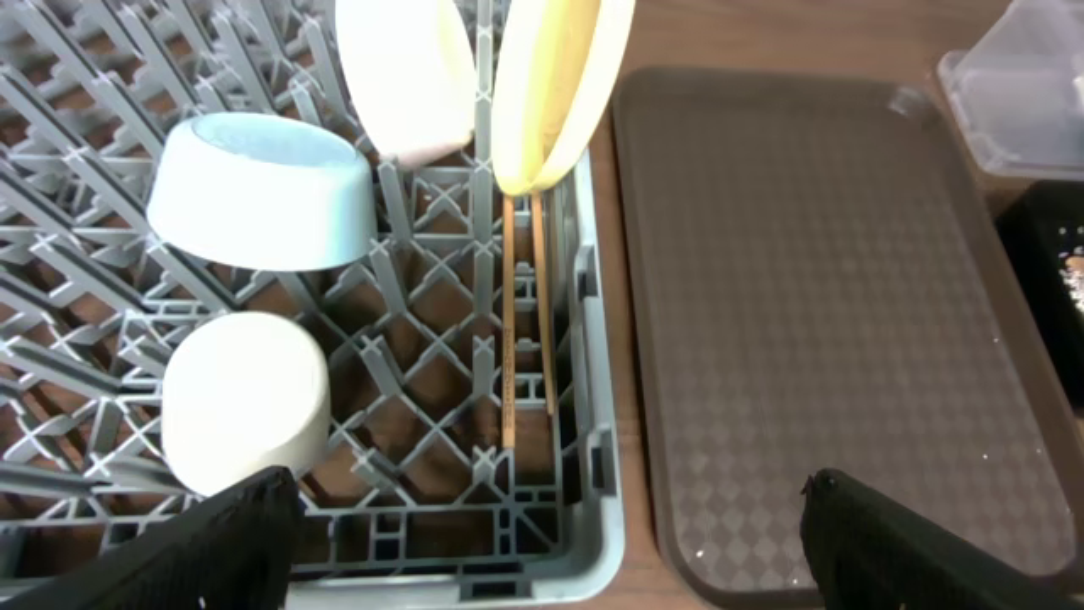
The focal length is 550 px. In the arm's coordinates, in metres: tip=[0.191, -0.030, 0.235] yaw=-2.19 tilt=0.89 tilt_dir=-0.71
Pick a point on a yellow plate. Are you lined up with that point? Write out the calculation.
Yellow plate: at (566, 34)
Going straight down, the gripper lands at: (493, 539)
Offset right in the image: about 0.019 m
Offset up in the image: about 0.228 m
Image right, in the arm's axes = (cos(yaw), sin(yaw)) = (cos(-2.19), sin(-2.19)) = (-0.580, -0.814)
Image up, in the arm's axes = (-sin(yaw), cos(yaw)) = (0.814, -0.580)
Move = offset right * image right + offset up * image up = 0.019 * (-0.580, -0.814) + 0.228 * (0.814, -0.580) = (0.175, -0.148) m
Target = tip + move = (0.191, -0.030) + (0.175, -0.148) = (0.366, -0.178) m
Distance to move = sqrt(0.175^2 + (-0.148)^2) = 0.229 m
Lined up (within 0.02 m)? 0.229 >= 0.02, so no
